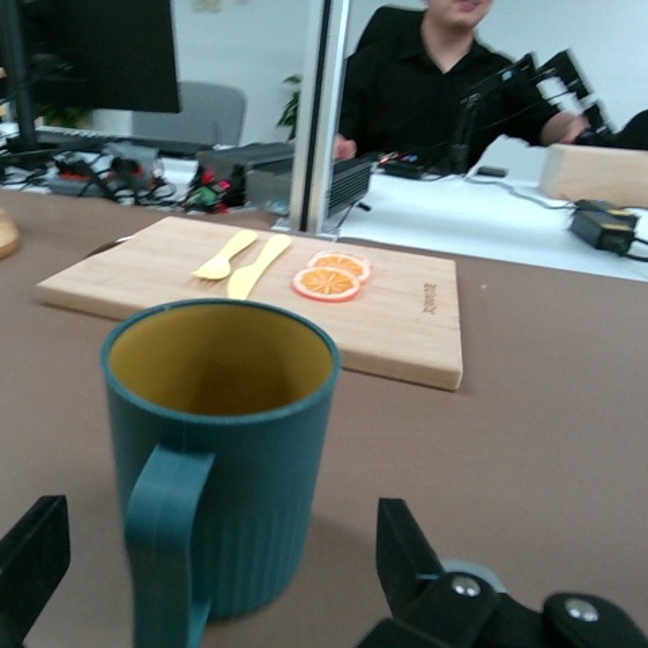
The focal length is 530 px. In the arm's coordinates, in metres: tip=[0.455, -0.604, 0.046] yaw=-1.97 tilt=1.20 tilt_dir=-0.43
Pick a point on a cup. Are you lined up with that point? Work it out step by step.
Cup: pixel (239, 446)
Where the gripper would land if lowered vertically: (222, 527)
Offset right in the picture ≈ 0.004 m
Offset up in the picture ≈ 0.001 m
Picture right, in the arm's axes = (cos(yaw), sin(yaw)) = (cos(-1.97), sin(-1.97)) = (-0.389, -0.921)
Picture up, in the arm's axes = (-sin(yaw), cos(yaw)) = (0.921, -0.389)
Move = offset right * picture right + offset up * picture up = 0.004 * (-0.389, -0.921) + 0.001 * (0.921, -0.389) = (-0.001, -0.004) m
Target = tip + move = (0.455, -0.604) + (-0.001, -0.004) = (0.454, -0.608) m
Length of the move = sqrt((-0.001)^2 + (-0.004)^2) = 0.004 m
Lined up (within 0.02 m)? 0.004 < 0.02, so yes
